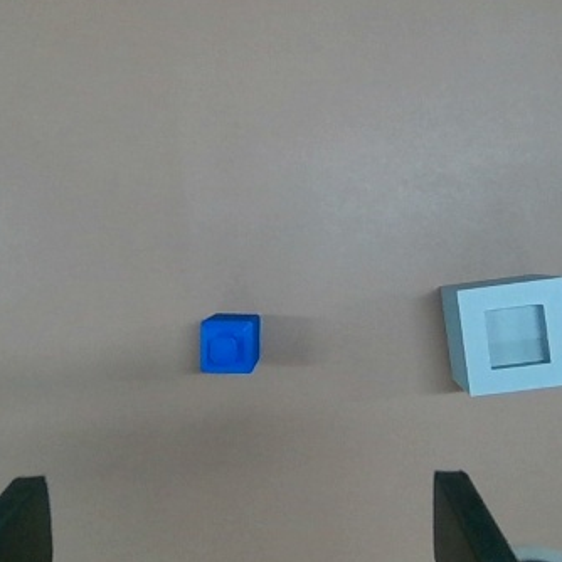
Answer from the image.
Looking at the image, how far left or right of the fingertips is the small bright-blue plastic block at (226,337)? In mm, please.
46 mm left
So how far away from us is the small bright-blue plastic block at (226,337) in this picture? In mm, please.
563 mm
